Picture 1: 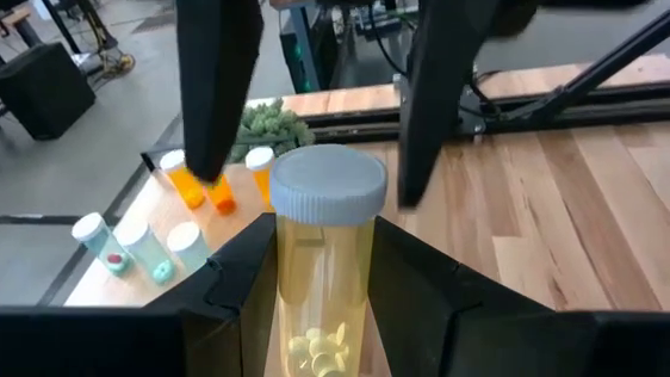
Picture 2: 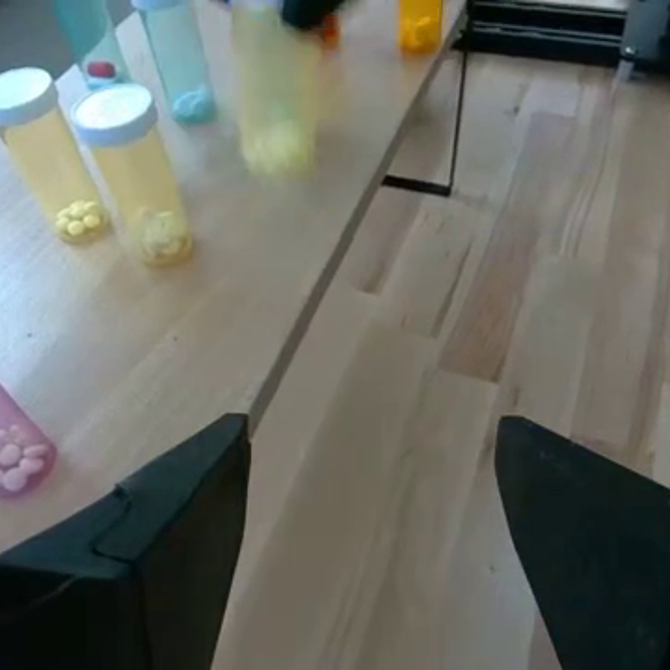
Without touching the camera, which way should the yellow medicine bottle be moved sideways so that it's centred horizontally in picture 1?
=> right
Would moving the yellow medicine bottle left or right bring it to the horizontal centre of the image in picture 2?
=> right
